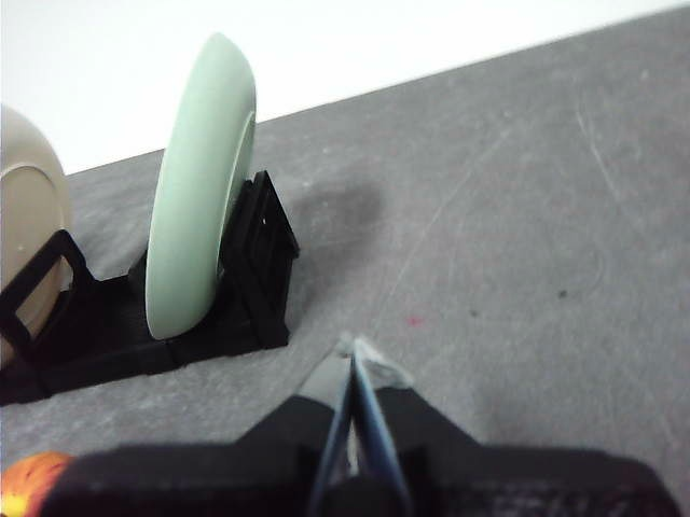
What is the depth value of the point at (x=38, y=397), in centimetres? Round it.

Roughly 34 cm from the viewpoint.

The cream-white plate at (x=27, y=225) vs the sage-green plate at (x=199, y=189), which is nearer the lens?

the sage-green plate

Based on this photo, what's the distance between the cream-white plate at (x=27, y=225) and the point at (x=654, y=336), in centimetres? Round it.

roughly 40 cm

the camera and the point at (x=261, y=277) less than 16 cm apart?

no

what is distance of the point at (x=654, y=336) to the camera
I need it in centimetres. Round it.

25 cm, roughly.

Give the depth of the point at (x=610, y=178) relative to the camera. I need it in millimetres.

That's 370 mm.

